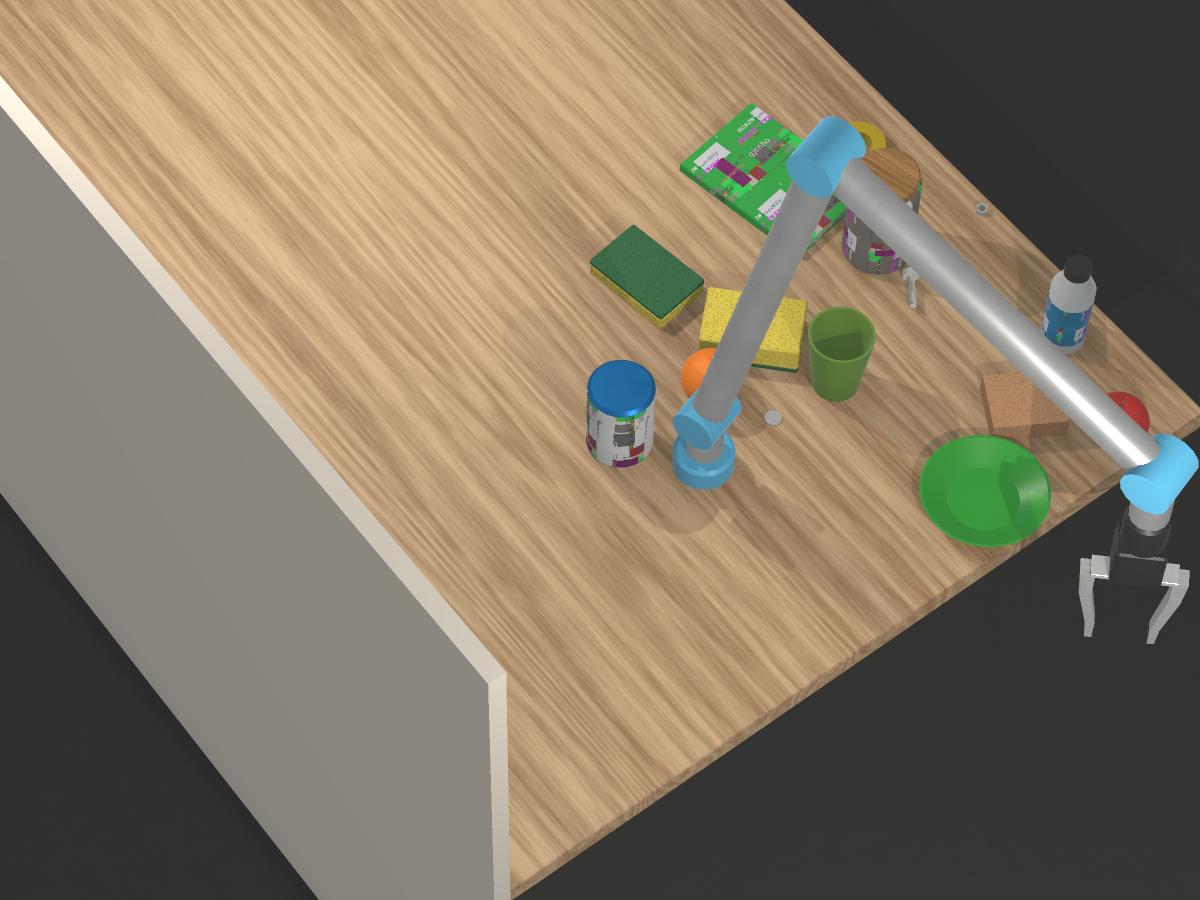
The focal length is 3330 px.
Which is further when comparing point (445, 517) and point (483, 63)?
point (483, 63)

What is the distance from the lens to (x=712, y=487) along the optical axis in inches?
143.25

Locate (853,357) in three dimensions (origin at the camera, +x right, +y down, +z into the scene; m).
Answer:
(0.282, -0.103, 3.712)

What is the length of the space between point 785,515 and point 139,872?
38.65 inches

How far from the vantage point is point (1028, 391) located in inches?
145.11

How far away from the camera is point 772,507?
363.4 cm

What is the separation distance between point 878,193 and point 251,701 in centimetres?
109.1

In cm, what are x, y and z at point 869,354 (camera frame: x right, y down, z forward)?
(29.4, -10.4, 363.9)

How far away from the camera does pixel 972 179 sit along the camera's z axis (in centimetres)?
464.5

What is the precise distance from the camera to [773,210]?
12.578ft

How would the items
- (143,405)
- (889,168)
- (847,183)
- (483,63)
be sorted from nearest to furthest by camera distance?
1. (847,183)
2. (143,405)
3. (889,168)
4. (483,63)

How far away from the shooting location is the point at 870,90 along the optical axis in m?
3.95

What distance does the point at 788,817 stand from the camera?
13.493 ft

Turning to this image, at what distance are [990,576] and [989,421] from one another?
0.65 metres

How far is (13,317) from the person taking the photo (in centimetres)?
374.8

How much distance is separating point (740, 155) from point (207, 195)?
2.031ft
